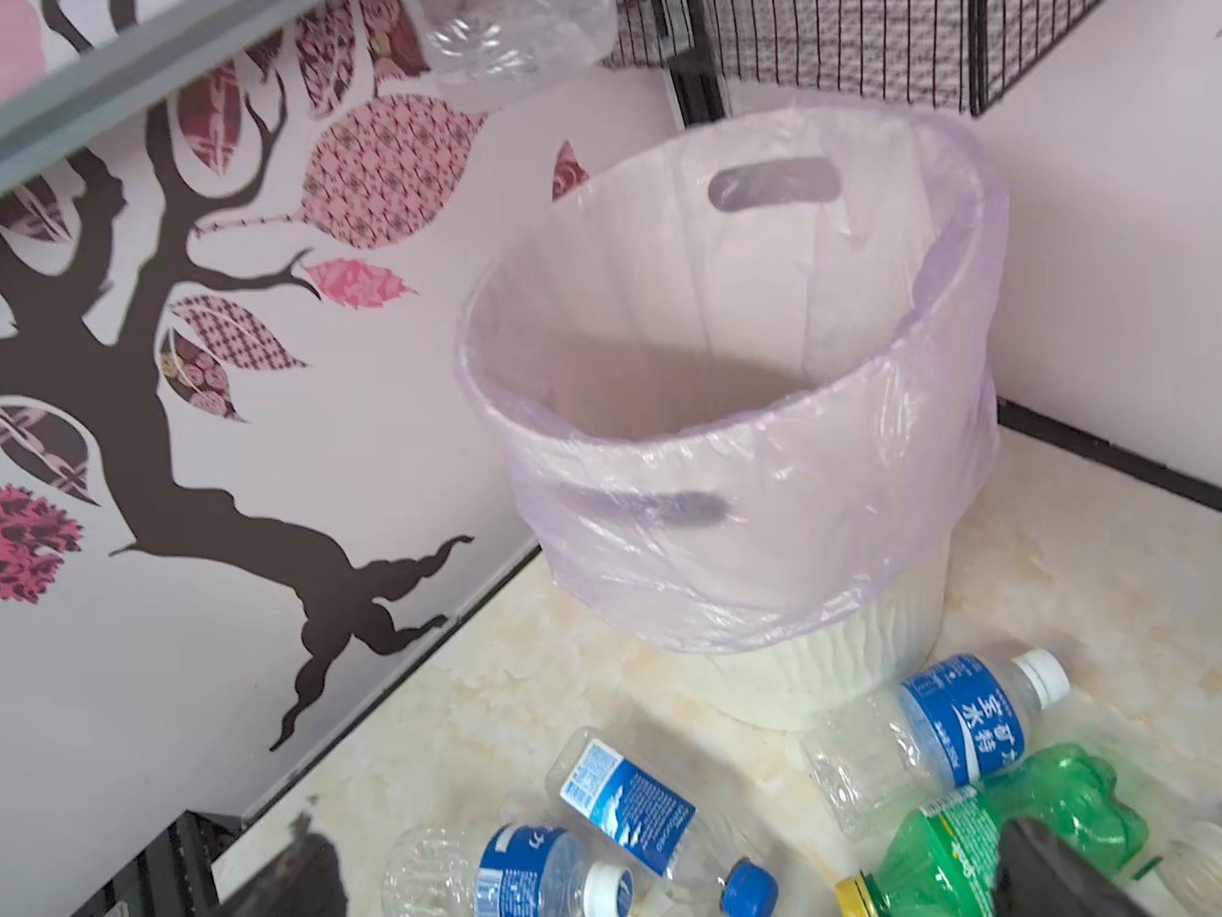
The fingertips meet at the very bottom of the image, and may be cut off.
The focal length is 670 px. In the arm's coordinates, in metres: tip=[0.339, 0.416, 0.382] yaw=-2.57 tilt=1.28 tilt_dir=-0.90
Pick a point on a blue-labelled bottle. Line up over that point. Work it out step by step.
Blue-labelled bottle: at (684, 841)
Going straight down, the gripper lands: below the picture
Gap right in the picture: about -0.081 m
Gap up in the picture: about 0.110 m
Picture right, in the arm's axes = (cos(yaw), sin(yaw)) = (cos(-2.57), sin(-2.57)) = (-0.841, -0.541)
Picture up, in the arm's axes = (-sin(yaw), cos(yaw)) = (0.541, -0.841)
Move = gap right * picture right + gap up * picture up = -0.081 * (-0.841, -0.541) + 0.110 * (0.541, -0.841) = (0.128, -0.049) m
New position = tip + move = (0.339, 0.416) + (0.128, -0.049) = (0.467, 0.367) m
Distance to move = sqrt(0.128^2 + (-0.049)^2) = 0.137 m
Already lined up (within 0.02 m)? 0.137 >= 0.02, so no
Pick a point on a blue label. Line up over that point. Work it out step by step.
Blue label: at (956, 691)
Going straight down, the gripper lands: below the picture
Gap right in the picture: about 0.090 m
Gap up in the picture: about 0.167 m
Picture right, in the arm's axes = (cos(yaw), sin(yaw)) = (cos(-2.57), sin(-2.57)) = (-0.841, -0.541)
Picture up, in the arm's axes = (-sin(yaw), cos(yaw)) = (0.541, -0.841)
Move = gap right * picture right + gap up * picture up = 0.090 * (-0.841, -0.541) + 0.167 * (0.541, -0.841) = (0.015, -0.189) m
New position = tip + move = (0.339, 0.416) + (0.015, -0.189) = (0.354, 0.227) m
Distance to move = sqrt(0.015^2 + (-0.189)^2) = 0.190 m
Already lined up (within 0.02 m)? 0.190 >= 0.02, so no
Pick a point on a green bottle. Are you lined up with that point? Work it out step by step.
Green bottle: at (929, 887)
Going straight down, the gripper lands: below the picture
Gap right in the picture: about 0.050 m
Gap up in the picture: about 0.078 m
Picture right, in the arm's axes = (cos(yaw), sin(yaw)) = (cos(-2.57), sin(-2.57)) = (-0.841, -0.541)
Picture up, in the arm's axes = (-sin(yaw), cos(yaw)) = (0.541, -0.841)
Move = gap right * picture right + gap up * picture up = 0.050 * (-0.841, -0.541) + 0.078 * (0.541, -0.841) = (0.000, -0.093) m
New position = tip + move = (0.339, 0.416) + (0.000, -0.093) = (0.339, 0.323) m
Distance to move = sqrt(0.000^2 + (-0.093)^2) = 0.093 m
Lined up (within 0.02 m)? 0.093 >= 0.02, so no
